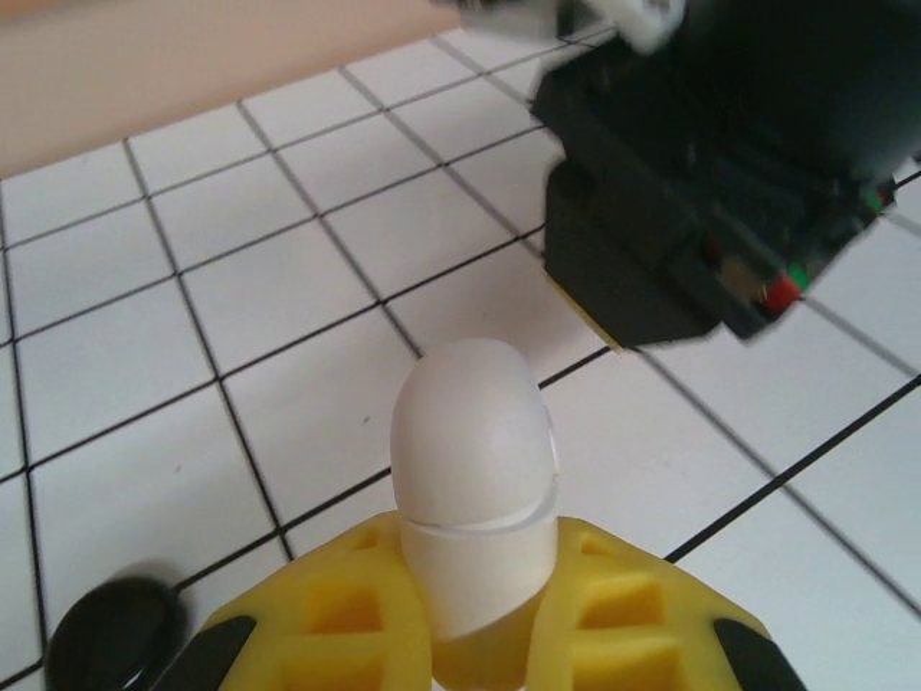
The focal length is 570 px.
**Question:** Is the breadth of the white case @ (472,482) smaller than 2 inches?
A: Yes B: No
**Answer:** A: Yes

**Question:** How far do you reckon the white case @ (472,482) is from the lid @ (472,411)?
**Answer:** 0.3 inches.

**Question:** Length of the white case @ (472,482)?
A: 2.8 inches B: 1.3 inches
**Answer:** B: 1.3 inches

